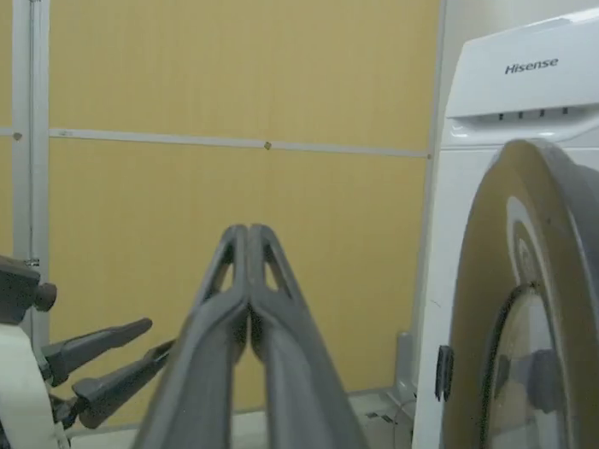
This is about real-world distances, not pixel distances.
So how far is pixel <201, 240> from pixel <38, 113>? About 43.8 cm.
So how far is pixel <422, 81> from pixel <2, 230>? About 109.7 cm.
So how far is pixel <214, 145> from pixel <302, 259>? About 37.0 cm.
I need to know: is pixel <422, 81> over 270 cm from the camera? no
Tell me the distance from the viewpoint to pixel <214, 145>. Estimated at 95.3 cm.
